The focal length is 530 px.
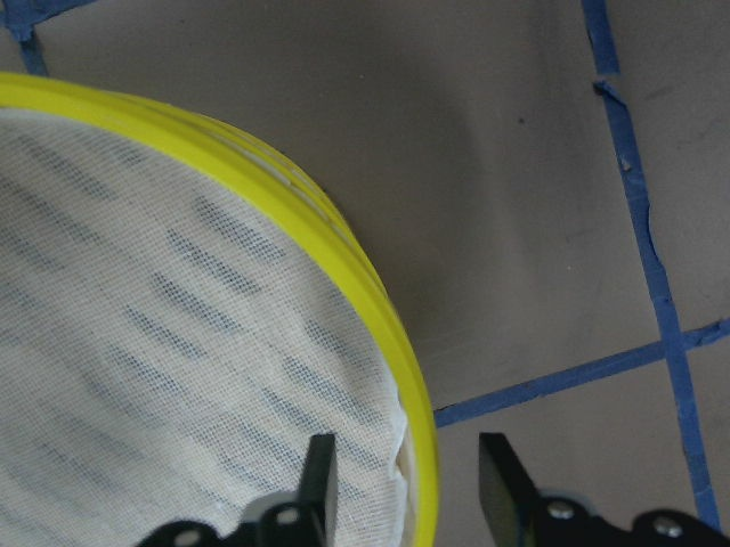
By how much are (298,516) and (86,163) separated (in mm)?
111

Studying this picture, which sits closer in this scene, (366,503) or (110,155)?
(110,155)

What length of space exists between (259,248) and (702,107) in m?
0.21

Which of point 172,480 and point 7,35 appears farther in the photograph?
point 7,35

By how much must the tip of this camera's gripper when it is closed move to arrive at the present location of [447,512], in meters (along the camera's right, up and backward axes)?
(0.030, -0.066, -0.114)

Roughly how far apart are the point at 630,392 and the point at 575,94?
0.482 ft

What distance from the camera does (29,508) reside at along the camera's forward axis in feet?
0.58

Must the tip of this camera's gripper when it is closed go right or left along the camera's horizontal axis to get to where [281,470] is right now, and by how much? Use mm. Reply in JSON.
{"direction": "left", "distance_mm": 41}

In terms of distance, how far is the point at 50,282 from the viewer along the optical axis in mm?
159

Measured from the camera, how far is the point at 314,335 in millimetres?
167

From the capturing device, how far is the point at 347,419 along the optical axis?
175 mm

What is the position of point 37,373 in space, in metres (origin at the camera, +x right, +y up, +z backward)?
(-0.104, -0.031, -0.166)

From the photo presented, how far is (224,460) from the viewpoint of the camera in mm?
177

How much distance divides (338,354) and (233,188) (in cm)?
6.9

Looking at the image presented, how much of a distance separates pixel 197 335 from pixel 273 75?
12.6 centimetres

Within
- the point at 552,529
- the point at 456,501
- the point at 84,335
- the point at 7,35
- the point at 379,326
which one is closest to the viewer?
the point at 552,529

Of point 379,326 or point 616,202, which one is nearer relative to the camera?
point 379,326

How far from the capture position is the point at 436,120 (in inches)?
9.36

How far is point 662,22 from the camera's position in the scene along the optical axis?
0.23 m

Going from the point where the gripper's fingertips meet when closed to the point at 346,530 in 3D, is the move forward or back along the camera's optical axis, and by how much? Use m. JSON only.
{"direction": "forward", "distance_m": 0.025}

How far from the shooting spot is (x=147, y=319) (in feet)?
0.54

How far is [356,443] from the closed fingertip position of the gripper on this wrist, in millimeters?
23

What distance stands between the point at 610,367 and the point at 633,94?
12.9 cm

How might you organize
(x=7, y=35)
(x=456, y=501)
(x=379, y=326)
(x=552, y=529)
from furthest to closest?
(x=456, y=501) → (x=7, y=35) → (x=379, y=326) → (x=552, y=529)

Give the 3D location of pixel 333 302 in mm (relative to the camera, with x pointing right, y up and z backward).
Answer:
(-10, -9, -163)

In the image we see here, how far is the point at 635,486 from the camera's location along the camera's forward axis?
10.75 inches

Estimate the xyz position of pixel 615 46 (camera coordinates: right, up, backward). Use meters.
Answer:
(0.109, 0.100, -0.233)
